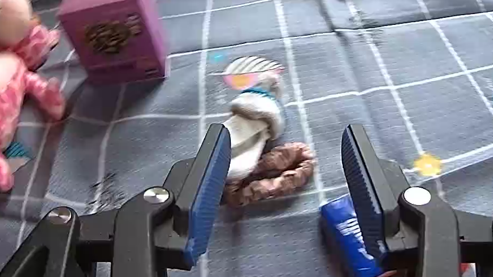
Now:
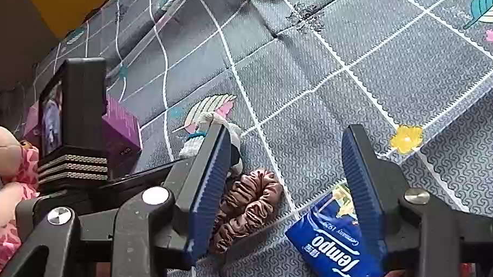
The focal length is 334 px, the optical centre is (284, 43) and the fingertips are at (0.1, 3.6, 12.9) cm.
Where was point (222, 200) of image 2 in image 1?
[259, 158]
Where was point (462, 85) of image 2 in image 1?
[478, 142]
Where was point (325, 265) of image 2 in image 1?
[351, 245]
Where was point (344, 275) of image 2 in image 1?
[368, 255]
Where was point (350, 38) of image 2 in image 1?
[401, 64]
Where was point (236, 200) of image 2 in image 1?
[272, 164]
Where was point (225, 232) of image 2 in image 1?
[253, 190]
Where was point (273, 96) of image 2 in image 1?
[320, 83]
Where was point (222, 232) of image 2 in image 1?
[251, 189]
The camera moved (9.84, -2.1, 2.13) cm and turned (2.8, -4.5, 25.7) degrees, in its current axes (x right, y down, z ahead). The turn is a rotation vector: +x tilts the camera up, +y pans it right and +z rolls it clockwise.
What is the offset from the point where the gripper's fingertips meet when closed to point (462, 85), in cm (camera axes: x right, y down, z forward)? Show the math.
Match in image 1: (478, 142)
Lens distortion: too large to triangulate
Estimated depth ≈ 24.5 cm
Right of the camera ≈ 14.6 cm
Down from the camera ≈ 3.5 cm
Offset = (right, down, depth) - fingertips = (14.6, 3.5, 24.5) - (0.1, 3.6, 12.9) = (14.5, -0.1, 11.6) cm
Would closing now pinch that exact spot? no
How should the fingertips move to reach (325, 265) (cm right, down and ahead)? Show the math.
Match in image 1: (351, 245)
Lens distortion: too large to triangulate
Estimated depth ≈ 16.7 cm
Right of the camera ≈ 2.5 cm
Down from the camera ≈ 13.4 cm
Offset = (right, down, depth) - fingertips = (2.5, 13.4, 16.7) - (0.1, 3.6, 12.9) = (2.4, 9.8, 3.8) cm
Would closing now pinch that exact spot? no
